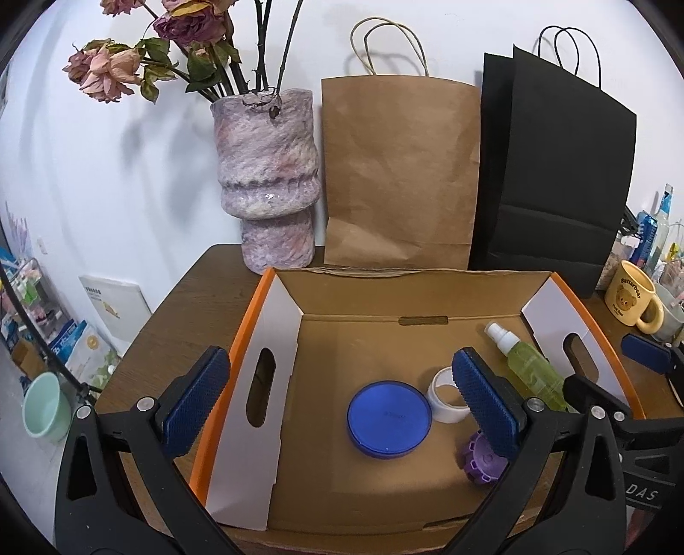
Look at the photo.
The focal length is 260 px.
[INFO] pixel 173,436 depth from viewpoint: 0.053 m
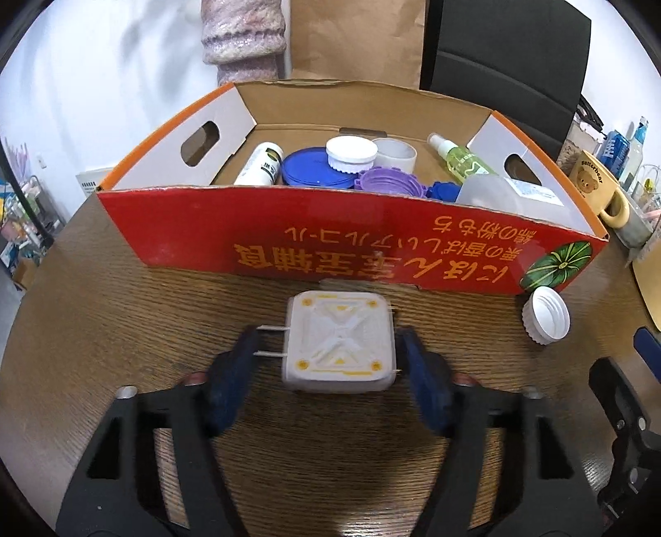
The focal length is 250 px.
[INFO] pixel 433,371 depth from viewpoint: 0.078 m
